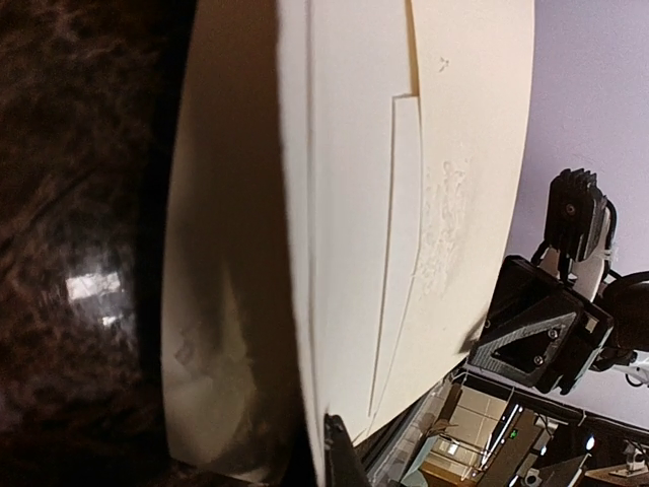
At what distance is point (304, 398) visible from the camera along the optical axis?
0.255 feet

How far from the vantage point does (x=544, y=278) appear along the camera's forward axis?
205 millimetres

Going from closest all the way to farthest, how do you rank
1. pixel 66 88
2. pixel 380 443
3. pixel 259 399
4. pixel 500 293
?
pixel 66 88 < pixel 259 399 < pixel 500 293 < pixel 380 443

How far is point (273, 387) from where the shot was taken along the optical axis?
0.225 feet

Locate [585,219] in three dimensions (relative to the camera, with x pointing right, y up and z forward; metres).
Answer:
(0.159, 0.015, 0.162)

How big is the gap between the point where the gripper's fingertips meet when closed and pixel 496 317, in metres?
0.166

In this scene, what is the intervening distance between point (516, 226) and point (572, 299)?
559mm

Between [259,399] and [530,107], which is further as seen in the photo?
[530,107]

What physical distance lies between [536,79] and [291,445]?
80.1 cm

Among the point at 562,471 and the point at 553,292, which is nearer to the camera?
the point at 553,292

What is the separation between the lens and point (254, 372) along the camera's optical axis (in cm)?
6.3

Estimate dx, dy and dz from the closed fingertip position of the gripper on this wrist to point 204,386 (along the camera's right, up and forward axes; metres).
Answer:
(-0.022, 0.029, -0.037)

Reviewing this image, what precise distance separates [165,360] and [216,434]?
0.079 feet

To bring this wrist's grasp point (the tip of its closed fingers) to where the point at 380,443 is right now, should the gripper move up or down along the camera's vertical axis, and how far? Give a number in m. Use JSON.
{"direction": "down", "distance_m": 0.094}

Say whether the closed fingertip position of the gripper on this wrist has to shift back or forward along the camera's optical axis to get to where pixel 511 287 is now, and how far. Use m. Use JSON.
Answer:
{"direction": "forward", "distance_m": 0.116}

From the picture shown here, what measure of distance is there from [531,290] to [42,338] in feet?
0.832

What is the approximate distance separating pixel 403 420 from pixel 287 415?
0.248 meters

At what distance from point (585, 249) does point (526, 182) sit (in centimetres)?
55.4

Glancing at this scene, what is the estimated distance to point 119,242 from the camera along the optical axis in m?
0.038

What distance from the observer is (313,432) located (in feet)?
0.260

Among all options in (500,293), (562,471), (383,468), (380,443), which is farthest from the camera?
(562,471)

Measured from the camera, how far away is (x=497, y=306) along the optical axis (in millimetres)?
207

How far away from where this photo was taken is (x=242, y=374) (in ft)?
0.202

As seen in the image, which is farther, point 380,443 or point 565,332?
point 380,443

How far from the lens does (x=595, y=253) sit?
186 millimetres

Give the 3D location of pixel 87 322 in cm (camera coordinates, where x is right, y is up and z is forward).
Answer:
(-2.9, -1.0, 3.7)

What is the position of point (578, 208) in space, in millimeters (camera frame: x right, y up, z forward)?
(156, 22, 166)
